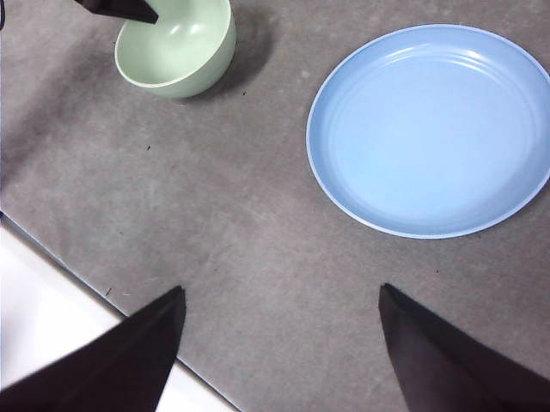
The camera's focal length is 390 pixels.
lateral/vertical alignment correction for the blue plate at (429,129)
Measure in meters. Answer: right: 0.13, up: 0.01
To center the green bowl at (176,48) on the gripper's axis, what sideways and vertical motion is required in meters? Answer: left: 0.12, up: 0.08
remaining TCP advance to the green bowl in meters? Answer: 0.38
Distance of the blue plate from the lens in meters? Answer: 0.35
